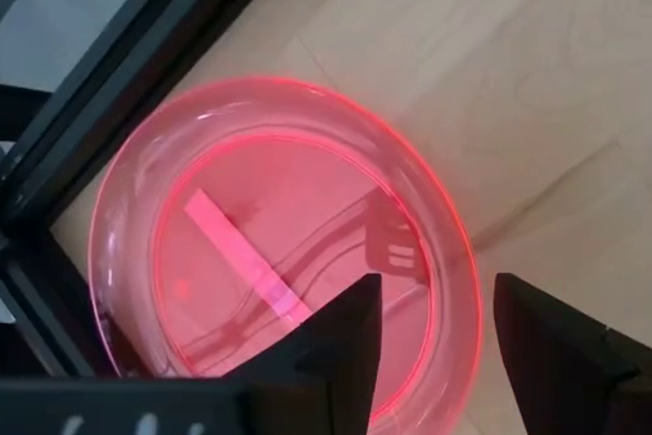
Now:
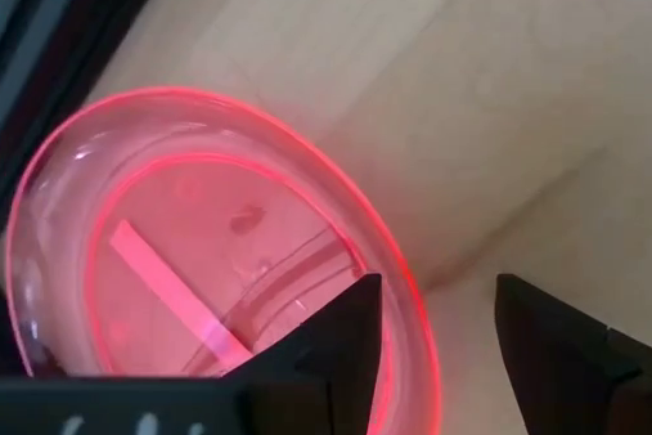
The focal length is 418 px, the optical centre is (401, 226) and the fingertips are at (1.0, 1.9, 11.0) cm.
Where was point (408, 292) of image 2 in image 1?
[461, 248]
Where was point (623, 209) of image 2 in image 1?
[627, 190]
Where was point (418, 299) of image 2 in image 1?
[470, 253]
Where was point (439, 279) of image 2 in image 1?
[482, 242]
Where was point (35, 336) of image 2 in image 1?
[109, 283]
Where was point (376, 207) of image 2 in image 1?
[434, 179]
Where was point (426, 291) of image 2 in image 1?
[471, 251]
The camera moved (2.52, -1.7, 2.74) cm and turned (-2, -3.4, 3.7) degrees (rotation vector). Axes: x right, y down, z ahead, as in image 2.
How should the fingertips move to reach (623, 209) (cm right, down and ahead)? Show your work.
In image 1: (627, 190)
Lens distortion: small
With the camera's turn undone = (627, 190) rotated by (2, 3.4, -3.7) degrees = (658, 158)
Shift in y = 158 − 209 = -51 px
Pixels from centre = 158 − 226 = -68 px
Depth = (focal length × move down − pixels from centre × move ahead) / shift = (418 × (-1.7) − (-68) × 2.74) / (-51) = (-710.6 − (-186.32)) / (-51) = -524.28 / (-51) = 10.3 cm
Right of the camera = (x − centre x) × depth / focal length = (623 − 401) × 10.3 / 418 = 5.5 cm
Down from the camera = (y − centre y) × depth / focal length = (209 − 226) × 10.3 / 418 = -0.4 cm
Offset = (right, down, depth) − fingertips = (5.5, -0.4, 10.3) − (1.0, 1.9, 11.0) = (4.5, -2.3, -0.7) cm
Is that point where the fingertips would close? no
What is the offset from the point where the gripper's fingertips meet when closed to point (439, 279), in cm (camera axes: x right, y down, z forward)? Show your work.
In image 1: (482, 242)
Lens distortion: small
With the camera's turn undone = (482, 242) rotated by (2, 3.4, -3.7) degrees = (508, 221)
Shift in x = 508 − 439 = 69 px
Pixels from centre = 508 − 401 = 107 px
Depth = (focal length × move right − pixels from centre × move ahead) / shift = (418 × 2.52 − 107 × 2.74) / 69 = (1053.36 − 293.18) / 69 = 760.18 / 69 = 11.0 cm
Right of the camera = (x − centre x) × depth / focal length = (439 − 401) × 11.0 / 418 = 1.0 cm
Down from the camera = (y − centre y) × depth / focal length = (279 − 226) × 11.0 / 418 = 1.4 cm
Offset = (right, down, depth) − fingertips = (1.0, 1.4, 11.0) − (1.0, 1.9, 11.0) = (0.0, -0.5, 0.0) cm
Is that point where the fingertips would close? yes
